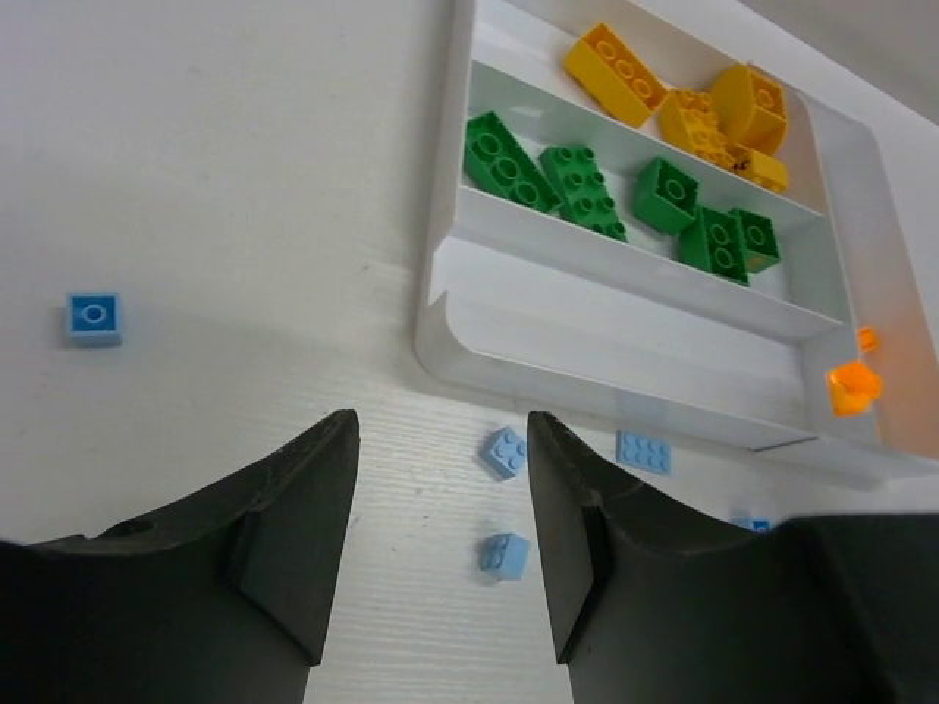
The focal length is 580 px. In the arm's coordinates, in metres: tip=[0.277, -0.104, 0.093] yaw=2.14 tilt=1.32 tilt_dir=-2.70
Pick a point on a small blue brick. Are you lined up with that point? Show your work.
Small blue brick: pixel (503, 561)
Where the gripper would land if lowered vertically: (362, 484)
Error right in the image ~ 0.055 m
Error up in the image ~ -0.028 m
Image right, in the arm's axes = (cos(yaw), sin(yaw)) = (cos(2.14), sin(2.14)) = (-0.539, 0.842)
Image up, in the arm's axes = (-sin(yaw), cos(yaw)) = (-0.842, -0.539)
Move = error right * image right + error up * image up = 0.055 * (-0.539, 0.842) + (-0.028) * (-0.842, -0.539) = (-0.006, 0.061) m
Goal = tip + move = (0.277, -0.104) + (-0.006, 0.061) = (0.271, -0.043) m
Length of the move = sqrt((-0.006)**2 + 0.061**2) = 0.061 m
Lined up (within 0.02 m)? 0.061 >= 0.02, so no
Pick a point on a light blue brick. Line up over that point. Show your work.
Light blue brick: pixel (503, 451)
Where the gripper would land if lowered vertically: (362, 484)
Error right in the image ~ 0.057 m
Error up in the image ~ 0.017 m
Image right, in the arm's axes = (cos(yaw), sin(yaw)) = (cos(2.14), sin(2.14)) = (-0.539, 0.842)
Image up, in the arm's axes = (-sin(yaw), cos(yaw)) = (-0.842, -0.539)
Move = error right * image right + error up * image up = 0.057 * (-0.539, 0.842) + 0.017 * (-0.842, -0.539) = (-0.045, 0.039) m
Goal = tip + move = (0.277, -0.104) + (-0.045, 0.039) = (0.232, -0.065) m
Length of the move = sqrt((-0.045)**2 + 0.039**2) = 0.060 m
Lined up to begin with (within 0.02 m)? 0.060 >= 0.02, so no
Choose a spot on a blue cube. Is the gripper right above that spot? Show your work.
Blue cube: pixel (93, 326)
Where the gripper would land if lowered vertically: (362, 484)
Error right in the image ~ -0.100 m
Error up in the image ~ 0.045 m
Image right, in the arm's axes = (cos(yaw), sin(yaw)) = (cos(2.14), sin(2.14)) = (-0.539, 0.842)
Image up, in the arm's axes = (-sin(yaw), cos(yaw)) = (-0.842, -0.539)
Move = error right * image right + error up * image up = -0.100 * (-0.539, 0.842) + 0.045 * (-0.842, -0.539) = (0.016, -0.108) m
Goal = tip + move = (0.277, -0.104) + (0.016, -0.108) = (0.293, -0.212) m
Length of the move = sqrt(0.016**2 + (-0.108)**2) = 0.109 m
Lined up (within 0.02 m)? 0.109 >= 0.02, so no
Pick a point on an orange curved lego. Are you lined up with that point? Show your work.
Orange curved lego: pixel (856, 385)
Where the gripper would land if lowered vertically: (362, 484)
Error right in the image ~ 0.305 m
Error up in the image ~ 0.080 m
Image right, in the arm's axes = (cos(yaw), sin(yaw)) = (cos(2.14), sin(2.14)) = (-0.539, 0.842)
Image up, in the arm's axes = (-sin(yaw), cos(yaw)) = (-0.842, -0.539)
Move = error right * image right + error up * image up = 0.305 * (-0.539, 0.842) + 0.080 * (-0.842, -0.539) = (-0.232, 0.214) m
Goal = tip + move = (0.277, -0.104) + (-0.232, 0.214) = (0.045, 0.110) m
Length of the move = sqrt((-0.232)**2 + 0.214**2) = 0.316 m
Lined up (within 0.02 m)? 0.316 >= 0.02, so no
